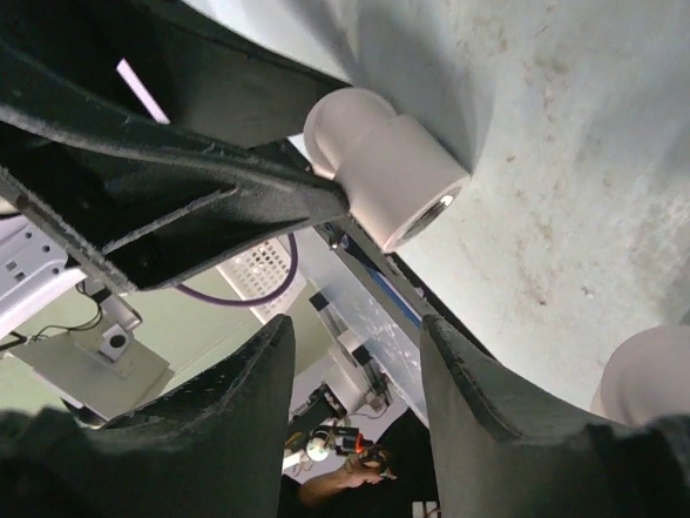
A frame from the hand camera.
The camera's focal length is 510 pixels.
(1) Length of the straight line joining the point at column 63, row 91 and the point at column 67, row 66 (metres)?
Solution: 0.040 metres
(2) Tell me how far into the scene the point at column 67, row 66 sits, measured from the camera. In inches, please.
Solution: 6.7 inches
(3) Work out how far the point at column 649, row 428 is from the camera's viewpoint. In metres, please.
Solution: 0.033 metres
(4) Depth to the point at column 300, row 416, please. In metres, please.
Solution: 1.108 metres
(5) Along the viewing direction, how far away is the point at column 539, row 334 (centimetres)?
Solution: 20.1 centimetres
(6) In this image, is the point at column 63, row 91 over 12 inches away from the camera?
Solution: Nope
